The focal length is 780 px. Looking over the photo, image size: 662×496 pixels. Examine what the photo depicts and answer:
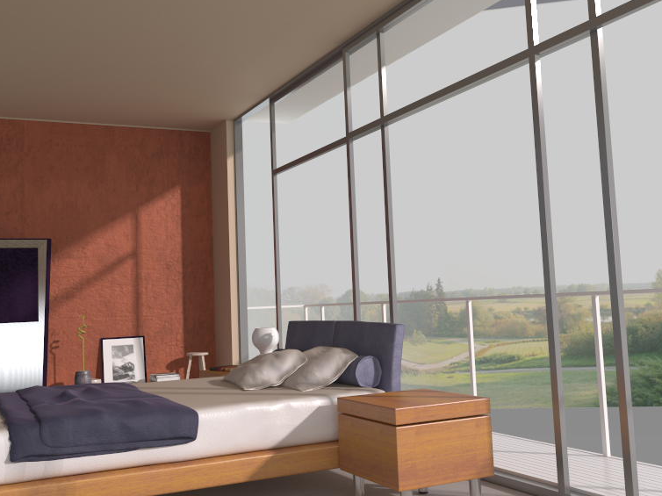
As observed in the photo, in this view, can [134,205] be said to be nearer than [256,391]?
No

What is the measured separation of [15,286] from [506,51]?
66.5 feet

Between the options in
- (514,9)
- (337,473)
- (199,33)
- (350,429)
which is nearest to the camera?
(350,429)

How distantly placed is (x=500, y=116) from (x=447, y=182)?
2.69 meters

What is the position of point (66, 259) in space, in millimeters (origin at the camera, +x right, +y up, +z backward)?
(-2799, -119, -8306)

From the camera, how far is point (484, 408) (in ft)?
13.0

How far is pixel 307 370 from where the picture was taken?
190 inches

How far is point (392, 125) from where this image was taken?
2545cm

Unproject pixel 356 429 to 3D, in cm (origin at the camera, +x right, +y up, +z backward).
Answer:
(14, -95, -409)

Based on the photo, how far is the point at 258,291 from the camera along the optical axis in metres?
26.2

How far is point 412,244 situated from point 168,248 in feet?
55.3

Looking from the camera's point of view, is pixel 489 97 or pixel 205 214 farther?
pixel 489 97

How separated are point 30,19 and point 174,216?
360 cm

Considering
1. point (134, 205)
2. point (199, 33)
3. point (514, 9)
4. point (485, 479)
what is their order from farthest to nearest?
point (514, 9) > point (134, 205) > point (199, 33) > point (485, 479)

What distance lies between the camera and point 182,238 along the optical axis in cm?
886

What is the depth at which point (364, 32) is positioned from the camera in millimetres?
5893

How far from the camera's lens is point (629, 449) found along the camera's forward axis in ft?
12.0

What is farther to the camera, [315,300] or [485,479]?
[315,300]

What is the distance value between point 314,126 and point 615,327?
75.1 ft

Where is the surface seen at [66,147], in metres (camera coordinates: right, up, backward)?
(-2.84, 1.08, -8.40)

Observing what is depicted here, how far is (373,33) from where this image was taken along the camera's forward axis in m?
5.80

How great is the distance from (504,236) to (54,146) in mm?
18118

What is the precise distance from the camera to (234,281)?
8.49 m
